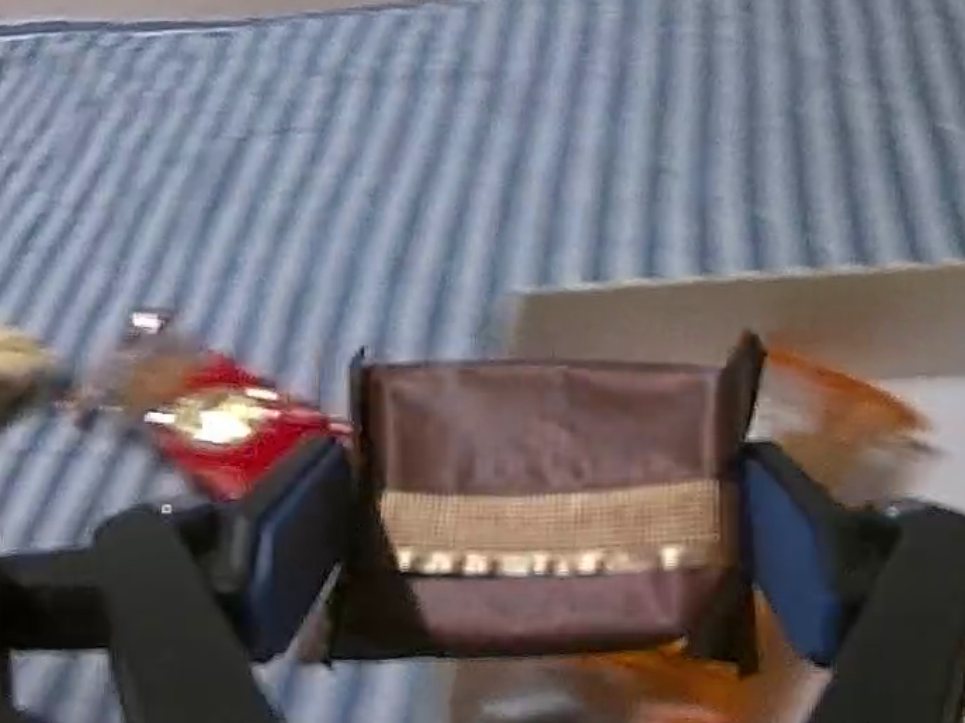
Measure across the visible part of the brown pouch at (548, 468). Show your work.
Actual size ≈ 3.8 cm
Edges: (542, 361), (559, 651)
Apparent size = √((559 - 542)² + (651 - 361)²) = 290 px
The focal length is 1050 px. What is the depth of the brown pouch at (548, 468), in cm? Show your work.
Distance from the camera = focal length × actual size / apparent size = 1050 × 3.8 / 290 = 13.8 cm
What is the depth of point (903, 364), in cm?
35.3
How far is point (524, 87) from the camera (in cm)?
53.3
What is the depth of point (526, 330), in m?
0.349
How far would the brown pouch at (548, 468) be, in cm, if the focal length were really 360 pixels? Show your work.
Distance from the camera = focal length × actual size / apparent size = 360 × 3.8 / 290 = 4.7 cm
